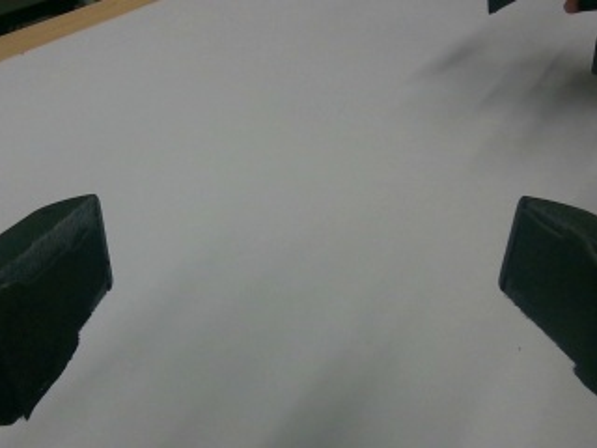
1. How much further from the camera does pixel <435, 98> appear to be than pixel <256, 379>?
0.158m
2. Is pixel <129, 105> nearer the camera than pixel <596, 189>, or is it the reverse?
pixel <596, 189>
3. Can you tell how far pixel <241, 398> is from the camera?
0.154m
